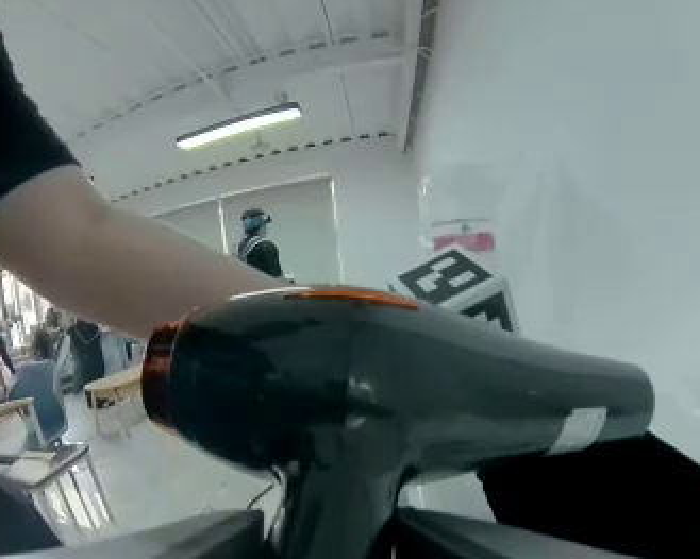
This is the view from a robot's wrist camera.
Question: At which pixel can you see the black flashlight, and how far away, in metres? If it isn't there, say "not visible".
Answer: not visible

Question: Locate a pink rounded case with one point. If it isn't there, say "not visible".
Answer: not visible

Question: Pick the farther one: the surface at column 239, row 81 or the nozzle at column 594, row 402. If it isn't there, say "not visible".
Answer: the surface at column 239, row 81

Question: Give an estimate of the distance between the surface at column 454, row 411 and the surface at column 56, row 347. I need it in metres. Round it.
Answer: about 4.36 m

